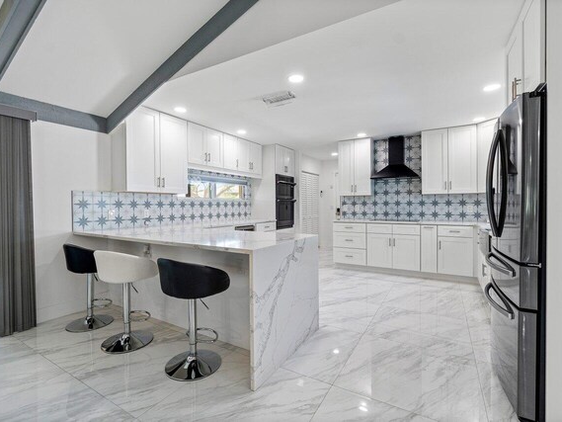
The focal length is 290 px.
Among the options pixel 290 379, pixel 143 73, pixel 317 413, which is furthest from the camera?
pixel 143 73

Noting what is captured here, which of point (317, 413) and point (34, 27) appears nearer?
point (317, 413)

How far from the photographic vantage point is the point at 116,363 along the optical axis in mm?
2086

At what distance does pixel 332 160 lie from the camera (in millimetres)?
7581

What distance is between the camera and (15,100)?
2619mm

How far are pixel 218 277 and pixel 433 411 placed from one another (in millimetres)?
1420

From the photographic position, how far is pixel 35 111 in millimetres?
2740

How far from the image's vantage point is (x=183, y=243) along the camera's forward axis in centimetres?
208

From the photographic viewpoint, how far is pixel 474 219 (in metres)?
4.60

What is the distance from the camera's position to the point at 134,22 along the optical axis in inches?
81.8

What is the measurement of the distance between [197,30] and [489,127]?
419cm

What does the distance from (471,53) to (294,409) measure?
281 centimetres

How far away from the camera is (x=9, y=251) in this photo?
8.41ft

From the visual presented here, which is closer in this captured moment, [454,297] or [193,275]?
[193,275]

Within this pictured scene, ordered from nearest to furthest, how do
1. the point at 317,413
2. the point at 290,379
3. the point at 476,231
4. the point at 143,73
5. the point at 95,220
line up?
the point at 317,413
the point at 290,379
the point at 143,73
the point at 95,220
the point at 476,231

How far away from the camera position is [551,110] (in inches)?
50.5

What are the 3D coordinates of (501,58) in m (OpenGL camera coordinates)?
(1.78, 1.23, -2.36)

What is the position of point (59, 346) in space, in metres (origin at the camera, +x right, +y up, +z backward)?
(-1.78, -1.09, -2.34)

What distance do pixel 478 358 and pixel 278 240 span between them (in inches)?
66.7

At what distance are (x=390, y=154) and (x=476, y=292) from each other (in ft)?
8.13

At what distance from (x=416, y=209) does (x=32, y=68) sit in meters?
5.25

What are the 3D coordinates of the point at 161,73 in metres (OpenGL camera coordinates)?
(-1.08, 1.24, -2.63)

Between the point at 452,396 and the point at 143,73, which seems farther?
the point at 143,73
